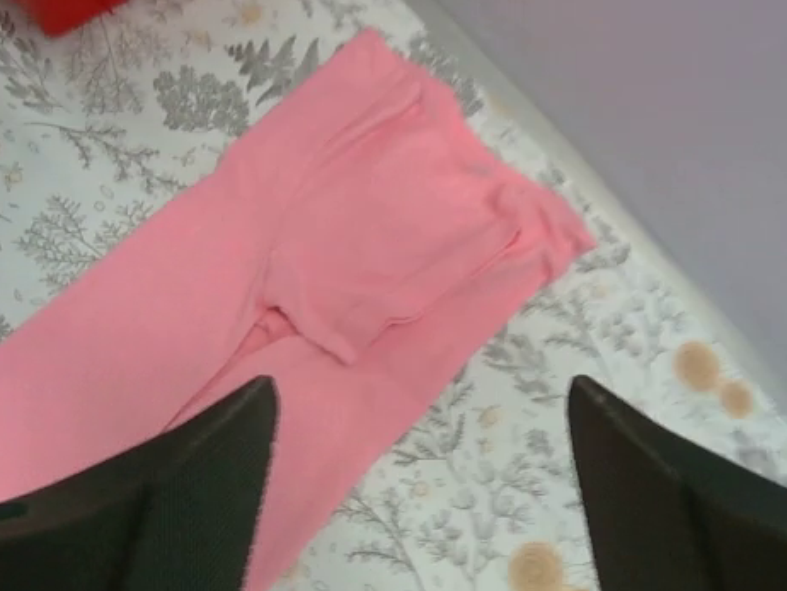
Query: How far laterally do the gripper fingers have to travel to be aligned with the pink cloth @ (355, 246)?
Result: From here, 2.0 in to the left.
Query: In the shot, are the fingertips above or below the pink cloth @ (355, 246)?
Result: In the shot, the fingertips are below the pink cloth @ (355, 246).
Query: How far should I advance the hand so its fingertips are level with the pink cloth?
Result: The pink cloth: 9.9 in.
